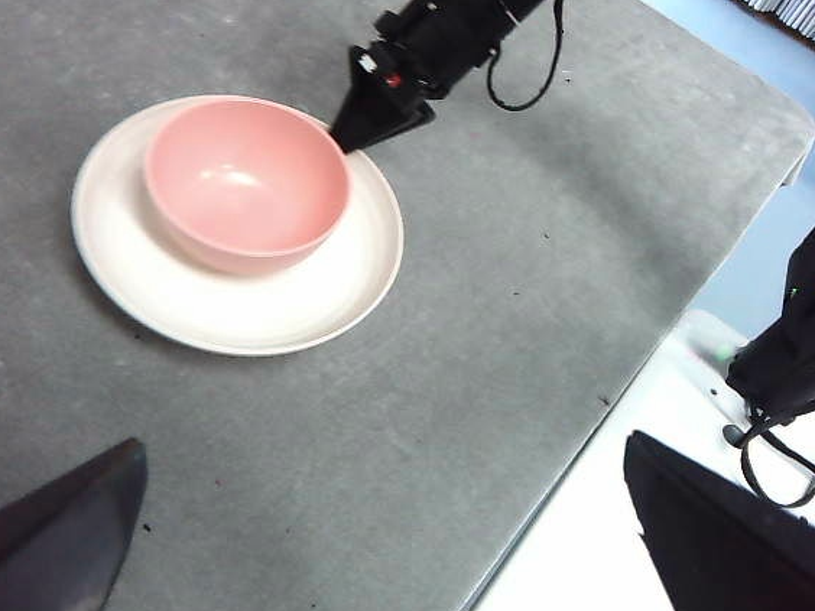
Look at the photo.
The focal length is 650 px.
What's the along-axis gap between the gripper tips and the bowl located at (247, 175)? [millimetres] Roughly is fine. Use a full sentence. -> In the pointing direction, the distance still to close between the jaws and the bowl located at (247, 175) is 386 mm.
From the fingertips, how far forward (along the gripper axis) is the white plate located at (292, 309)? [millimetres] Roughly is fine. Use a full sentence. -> The forward distance from the fingertips along the gripper's axis to the white plate located at (292, 309) is 312 mm.
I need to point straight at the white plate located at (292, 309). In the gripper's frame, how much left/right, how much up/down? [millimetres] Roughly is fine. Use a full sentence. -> To line the gripper up with the white plate located at (292, 309) in its own frame, it should move 66 mm left and 95 mm down.
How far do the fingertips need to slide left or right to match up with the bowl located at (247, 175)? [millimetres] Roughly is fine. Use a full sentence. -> Relative to the jaws, the side-to-side position of the bowl located at (247, 175) is 106 mm left.
